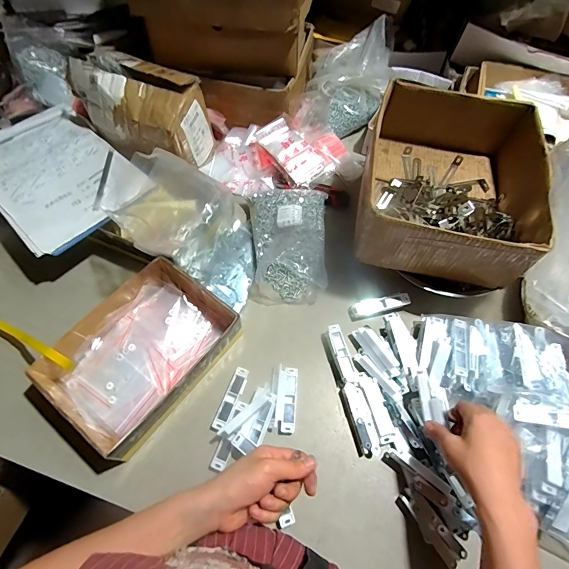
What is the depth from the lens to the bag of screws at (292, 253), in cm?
64.7
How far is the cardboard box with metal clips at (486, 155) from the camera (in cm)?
58.5
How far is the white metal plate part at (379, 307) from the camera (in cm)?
62.0
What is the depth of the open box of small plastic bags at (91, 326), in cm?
53.9
